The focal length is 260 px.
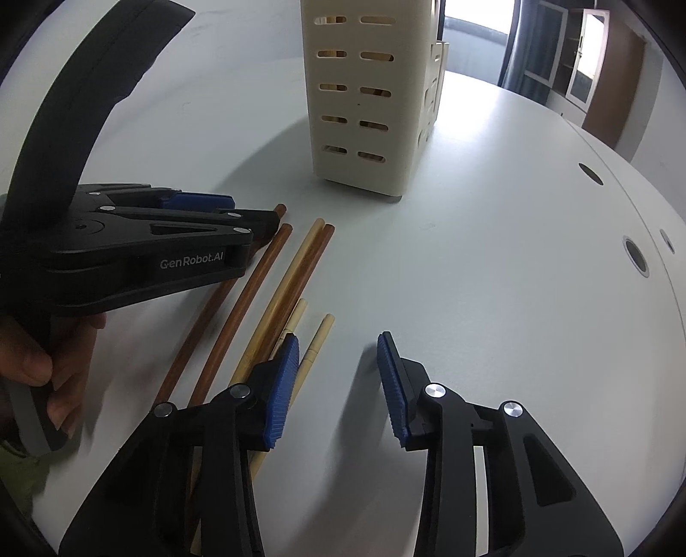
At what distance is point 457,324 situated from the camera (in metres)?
0.13

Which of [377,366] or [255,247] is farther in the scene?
[255,247]

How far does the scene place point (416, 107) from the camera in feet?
0.42

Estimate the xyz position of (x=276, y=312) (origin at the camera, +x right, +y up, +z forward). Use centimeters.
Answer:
(-3.5, -1.6, 13.6)

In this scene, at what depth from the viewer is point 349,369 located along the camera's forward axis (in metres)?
0.12

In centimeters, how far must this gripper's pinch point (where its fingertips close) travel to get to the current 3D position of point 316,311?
2.7

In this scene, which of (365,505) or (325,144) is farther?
(325,144)

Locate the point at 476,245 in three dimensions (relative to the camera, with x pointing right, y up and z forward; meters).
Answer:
(0.094, 0.025, 0.166)

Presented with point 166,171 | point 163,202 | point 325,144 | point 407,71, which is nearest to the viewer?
point 407,71

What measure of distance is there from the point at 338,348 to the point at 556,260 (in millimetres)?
185

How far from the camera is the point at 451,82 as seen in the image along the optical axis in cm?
46.2

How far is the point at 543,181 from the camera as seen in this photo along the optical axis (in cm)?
22.8

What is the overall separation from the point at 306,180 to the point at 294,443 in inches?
7.34

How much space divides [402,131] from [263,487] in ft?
0.68

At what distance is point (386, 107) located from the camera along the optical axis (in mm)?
131

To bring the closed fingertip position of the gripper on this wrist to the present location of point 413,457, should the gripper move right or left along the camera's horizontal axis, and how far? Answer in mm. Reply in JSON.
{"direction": "right", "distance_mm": 31}

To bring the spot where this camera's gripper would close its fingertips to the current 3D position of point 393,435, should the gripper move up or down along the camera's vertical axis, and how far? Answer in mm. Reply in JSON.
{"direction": "down", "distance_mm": 33}

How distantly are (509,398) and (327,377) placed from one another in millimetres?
97

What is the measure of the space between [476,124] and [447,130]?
7.9cm

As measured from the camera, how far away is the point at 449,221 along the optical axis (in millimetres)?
179

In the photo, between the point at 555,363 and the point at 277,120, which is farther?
the point at 277,120

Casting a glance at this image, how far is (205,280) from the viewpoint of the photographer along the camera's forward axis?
0.09 meters

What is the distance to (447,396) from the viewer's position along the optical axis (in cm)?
7.3

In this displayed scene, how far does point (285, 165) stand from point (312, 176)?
34 millimetres

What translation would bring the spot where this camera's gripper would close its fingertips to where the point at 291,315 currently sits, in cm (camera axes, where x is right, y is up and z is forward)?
(-2.8, 1.9, 0.6)

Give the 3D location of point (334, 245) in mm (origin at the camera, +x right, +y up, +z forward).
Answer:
(-5, 23, 164)

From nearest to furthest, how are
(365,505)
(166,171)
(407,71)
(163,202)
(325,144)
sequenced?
(365,505) → (407,71) → (163,202) → (325,144) → (166,171)
